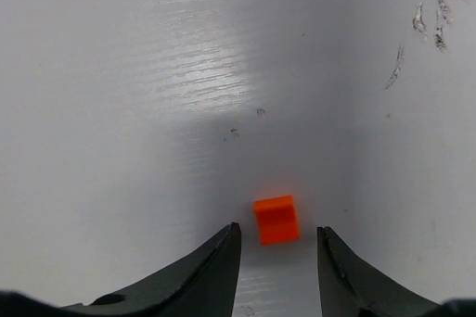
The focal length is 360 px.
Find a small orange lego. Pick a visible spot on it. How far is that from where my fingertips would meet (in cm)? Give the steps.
Where the fingertips would meet: pixel (277, 232), depth ≈ 14.9 cm
Small orange lego: pixel (276, 220), depth ≈ 14.9 cm
Ahead = object depth - fingertip depth = 14.9 - 14.9 = 0.0 cm
Right of the fingertips ≈ -0.1 cm
Down from the fingertips ≈ -0.5 cm
Straight-line distance = sqrt(ahead^2 + right^2 + down^2) = sqrt(0.0^2 + (-0.1)^2 + (-0.5)^2) = 0.5 cm
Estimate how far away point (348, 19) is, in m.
0.127
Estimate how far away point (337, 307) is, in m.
0.084
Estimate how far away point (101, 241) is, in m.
0.152
